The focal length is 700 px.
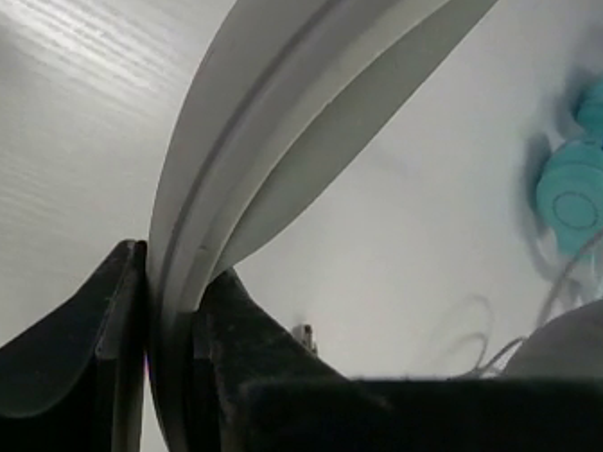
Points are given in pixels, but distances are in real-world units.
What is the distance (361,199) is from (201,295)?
0.356m

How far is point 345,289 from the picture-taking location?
464mm

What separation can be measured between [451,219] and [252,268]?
194mm

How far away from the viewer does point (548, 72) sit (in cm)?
59.6

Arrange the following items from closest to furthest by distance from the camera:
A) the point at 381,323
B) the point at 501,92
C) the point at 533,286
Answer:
the point at 381,323, the point at 501,92, the point at 533,286

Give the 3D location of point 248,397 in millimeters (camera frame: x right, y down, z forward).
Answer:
(-3, 9, 36)

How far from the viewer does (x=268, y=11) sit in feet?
0.322

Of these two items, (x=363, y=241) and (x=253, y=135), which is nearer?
(x=253, y=135)

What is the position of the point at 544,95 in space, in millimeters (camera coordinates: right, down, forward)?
(196, -107, 599)

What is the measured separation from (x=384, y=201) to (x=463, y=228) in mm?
101

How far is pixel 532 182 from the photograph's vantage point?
61.2 cm

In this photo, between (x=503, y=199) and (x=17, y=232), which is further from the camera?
(x=503, y=199)

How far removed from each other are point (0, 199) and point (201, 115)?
0.214 metres

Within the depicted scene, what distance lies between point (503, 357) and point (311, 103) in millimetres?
584

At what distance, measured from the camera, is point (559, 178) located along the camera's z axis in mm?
580

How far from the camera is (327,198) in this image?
0.434 metres

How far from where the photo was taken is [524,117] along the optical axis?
22.93 inches

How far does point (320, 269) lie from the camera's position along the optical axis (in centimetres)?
44.3

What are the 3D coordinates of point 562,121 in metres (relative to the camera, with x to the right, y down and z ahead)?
(0.219, -0.090, 0.627)

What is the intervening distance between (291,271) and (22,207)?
0.178m

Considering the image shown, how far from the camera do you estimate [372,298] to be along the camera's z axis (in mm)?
487

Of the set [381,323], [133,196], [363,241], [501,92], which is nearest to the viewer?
[133,196]

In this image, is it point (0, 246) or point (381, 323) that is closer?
point (0, 246)
